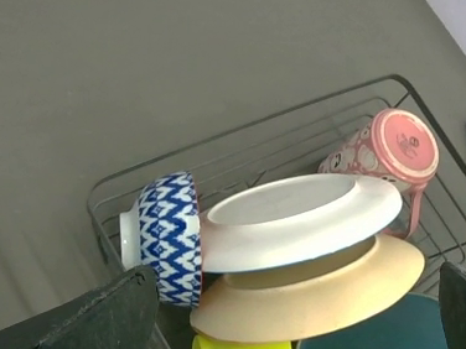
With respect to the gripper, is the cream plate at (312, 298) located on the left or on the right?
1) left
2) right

2) right

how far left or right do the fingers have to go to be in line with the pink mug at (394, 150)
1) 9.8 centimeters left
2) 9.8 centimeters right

2) 9.8 centimeters right

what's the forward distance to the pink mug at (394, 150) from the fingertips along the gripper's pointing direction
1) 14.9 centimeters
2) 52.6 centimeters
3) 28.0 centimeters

3) 28.0 centimeters

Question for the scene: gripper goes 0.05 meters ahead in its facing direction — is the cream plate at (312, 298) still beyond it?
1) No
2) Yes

2) Yes

